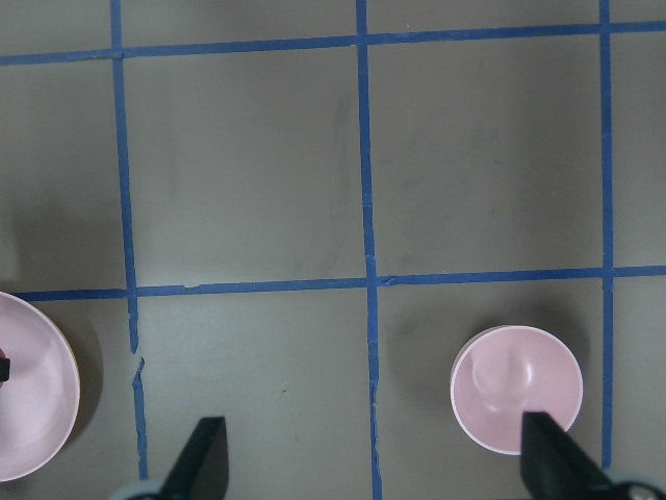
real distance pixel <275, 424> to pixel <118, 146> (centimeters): 32.4
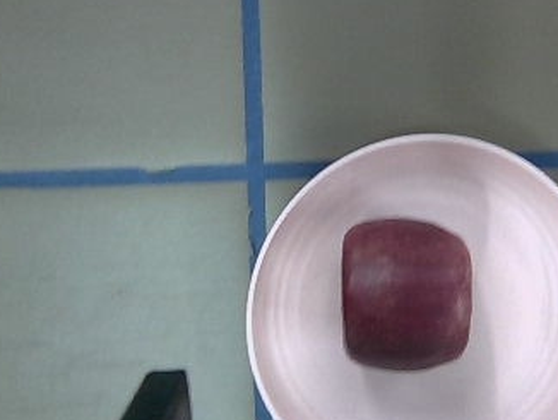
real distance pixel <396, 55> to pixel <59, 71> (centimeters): 18.5
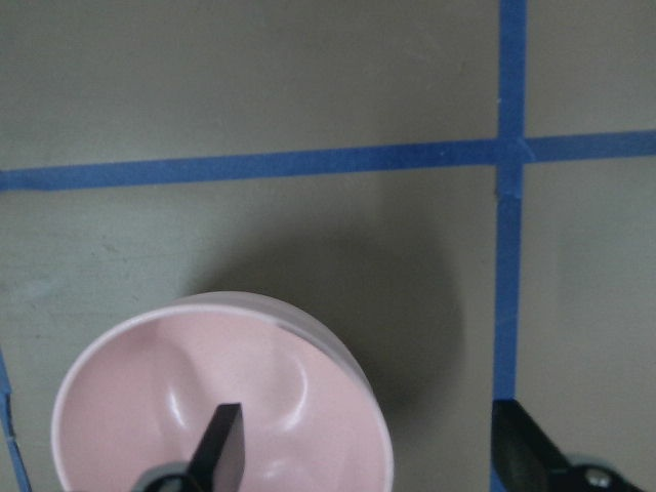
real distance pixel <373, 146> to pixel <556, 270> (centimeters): 9.1
